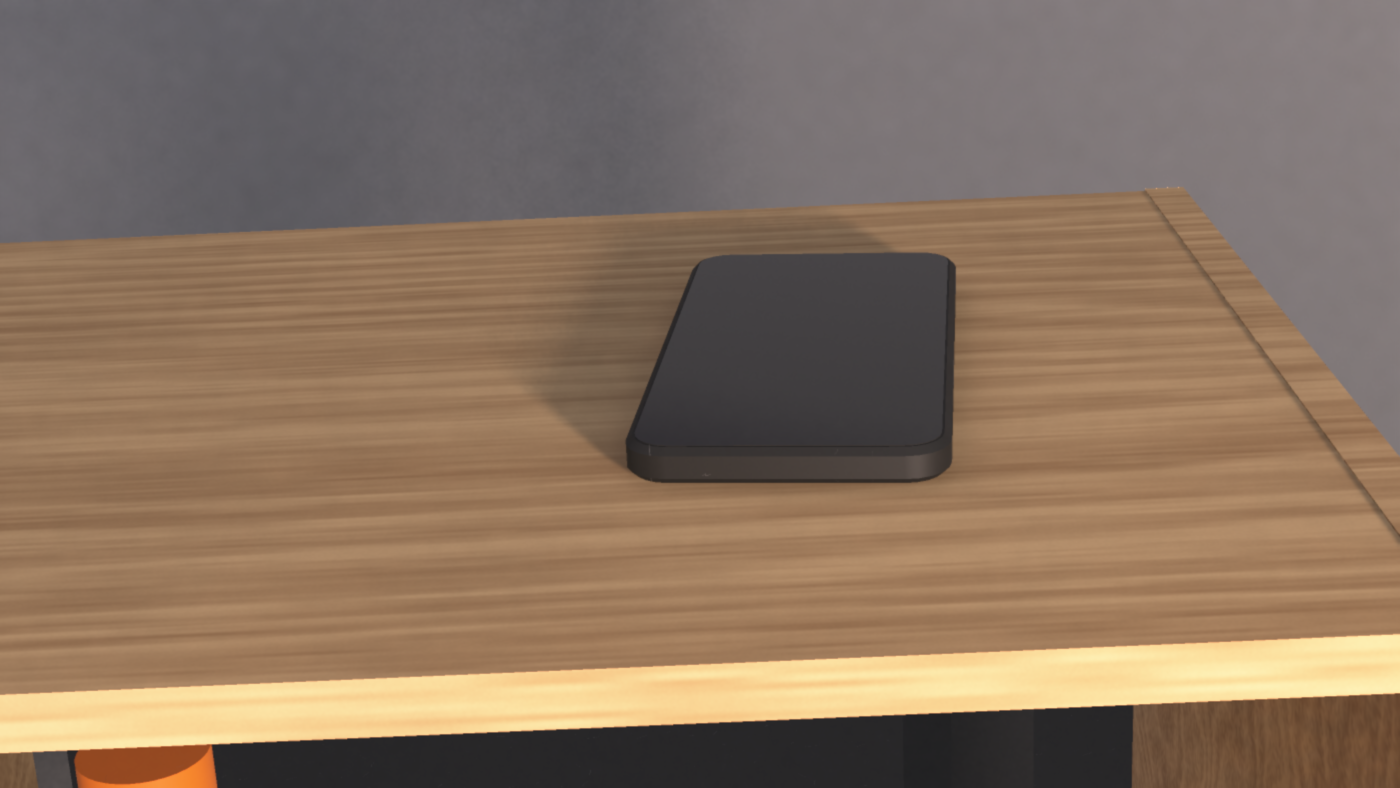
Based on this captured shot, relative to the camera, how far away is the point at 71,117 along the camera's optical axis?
4.287 metres

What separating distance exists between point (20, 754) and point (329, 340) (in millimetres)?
230

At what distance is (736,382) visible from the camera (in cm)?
49.9

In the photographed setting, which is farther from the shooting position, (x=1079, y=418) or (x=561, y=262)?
(x=561, y=262)

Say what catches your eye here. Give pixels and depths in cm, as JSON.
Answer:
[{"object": "phone", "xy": [803, 372], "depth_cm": 50.3}]

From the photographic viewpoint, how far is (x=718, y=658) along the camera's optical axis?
1.283 ft

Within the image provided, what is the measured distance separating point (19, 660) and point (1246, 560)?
0.224 meters

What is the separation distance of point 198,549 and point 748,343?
14.1 centimetres

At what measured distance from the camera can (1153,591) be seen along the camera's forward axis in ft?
1.339

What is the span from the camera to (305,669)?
394 mm

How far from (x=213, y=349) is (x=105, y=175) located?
3875 millimetres

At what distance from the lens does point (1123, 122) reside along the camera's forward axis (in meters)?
3.097

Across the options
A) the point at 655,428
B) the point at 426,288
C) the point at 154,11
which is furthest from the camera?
the point at 154,11

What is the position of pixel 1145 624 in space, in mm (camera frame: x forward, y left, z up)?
(396, -78, -40)

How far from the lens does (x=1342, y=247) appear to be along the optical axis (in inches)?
117.34

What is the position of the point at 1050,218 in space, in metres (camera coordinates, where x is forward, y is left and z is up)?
(0.641, -0.099, 0.050)

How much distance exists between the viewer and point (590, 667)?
39.0 centimetres
